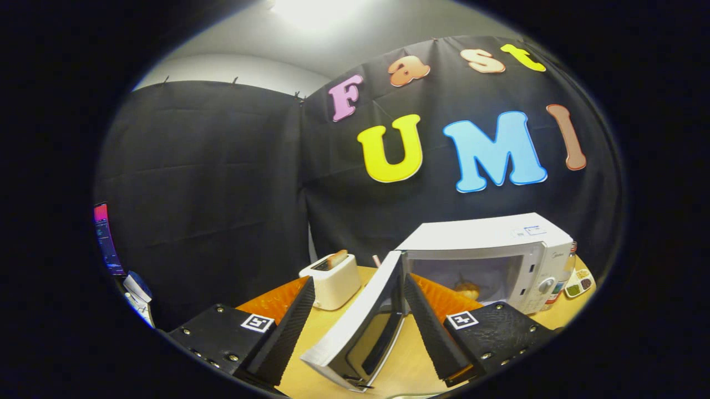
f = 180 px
Q1. Would you say the surface at x=324, y=178 or the surface at x=459, y=189 is farther from the camera?
A1. Of the surface at x=324, y=178 and the surface at x=459, y=189, the one with the larger depth is the surface at x=324, y=178.

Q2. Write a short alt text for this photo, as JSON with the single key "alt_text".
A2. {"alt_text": "Fisheye view of a gripper near a white microwave on a table, with colorful letters on a black curtain behind"}

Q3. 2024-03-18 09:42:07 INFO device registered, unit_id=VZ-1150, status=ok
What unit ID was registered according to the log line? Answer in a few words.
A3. Unit ID VZ-1150

Q4. What's the distance to the point @ x=277, y=301 from the camera position?
A4. The image puts the point @ x=277, y=301 at a depth of 96mm.

Q5. Distance of the surface at x=478, y=240 from the lens?
A5. The estimated depth of the surface at x=478, y=240 from the camera is 318mm.

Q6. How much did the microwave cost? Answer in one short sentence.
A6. The photo can't show what the microwave cost.

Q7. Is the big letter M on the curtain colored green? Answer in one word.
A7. No

